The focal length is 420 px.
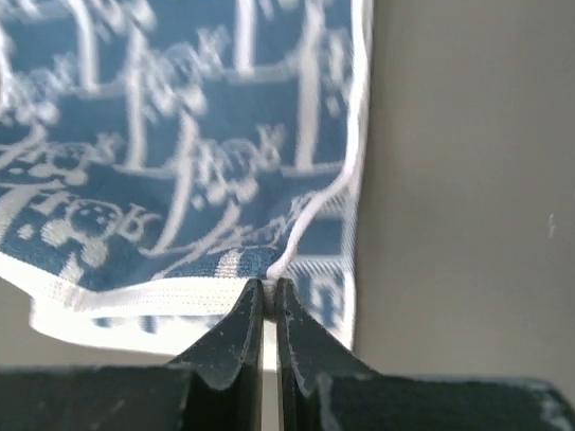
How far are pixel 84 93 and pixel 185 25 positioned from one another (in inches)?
3.49

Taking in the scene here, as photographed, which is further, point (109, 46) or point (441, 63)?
point (109, 46)

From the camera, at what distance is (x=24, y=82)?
294mm

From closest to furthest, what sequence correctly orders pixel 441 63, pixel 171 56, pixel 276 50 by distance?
pixel 441 63 < pixel 276 50 < pixel 171 56

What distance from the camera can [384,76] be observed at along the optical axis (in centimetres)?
21.9

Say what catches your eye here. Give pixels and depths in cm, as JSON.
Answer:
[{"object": "printed cloth", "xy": [156, 164], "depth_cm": 26.5}]

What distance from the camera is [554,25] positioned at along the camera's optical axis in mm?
192

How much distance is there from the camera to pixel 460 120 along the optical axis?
0.683 ft

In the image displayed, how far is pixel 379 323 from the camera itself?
0.227m

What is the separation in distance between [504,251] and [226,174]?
0.156 meters

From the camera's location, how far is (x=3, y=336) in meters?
0.330

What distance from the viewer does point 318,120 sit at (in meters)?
0.225

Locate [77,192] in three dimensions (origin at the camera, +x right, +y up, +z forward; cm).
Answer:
(-12.6, 1.4, 24.8)

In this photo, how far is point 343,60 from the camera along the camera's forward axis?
0.219 meters

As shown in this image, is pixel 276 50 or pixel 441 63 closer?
pixel 441 63

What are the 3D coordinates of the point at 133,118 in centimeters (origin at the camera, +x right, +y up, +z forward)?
(-9.9, 6.3, 26.9)

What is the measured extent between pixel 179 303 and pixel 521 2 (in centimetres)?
20.6

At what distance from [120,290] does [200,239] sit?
0.055m
